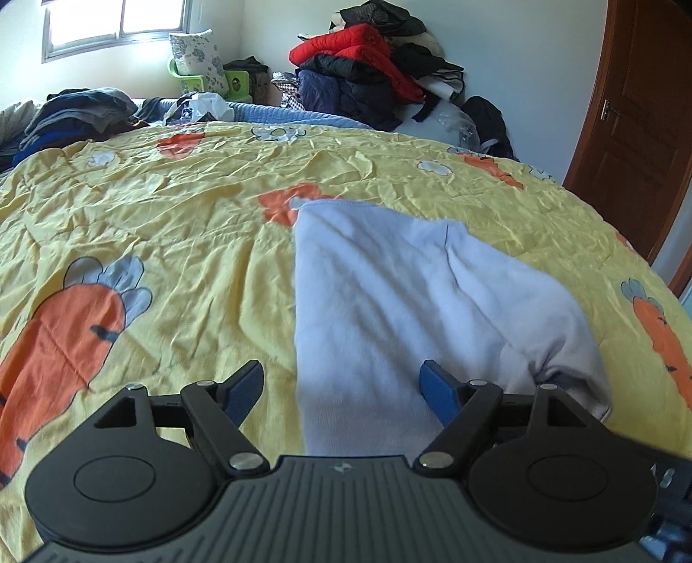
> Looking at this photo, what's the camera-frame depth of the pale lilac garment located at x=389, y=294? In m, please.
That's 0.207m.
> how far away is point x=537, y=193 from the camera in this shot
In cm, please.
The depth is 51.4cm.
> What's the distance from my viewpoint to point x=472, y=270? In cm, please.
About 22.9cm.
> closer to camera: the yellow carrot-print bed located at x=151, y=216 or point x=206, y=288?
It looks like point x=206, y=288 is nearer.
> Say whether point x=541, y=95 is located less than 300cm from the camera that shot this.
Yes
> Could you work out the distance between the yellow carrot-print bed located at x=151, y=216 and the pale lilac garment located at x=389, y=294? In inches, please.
Roughly 9.7in in a straight line.
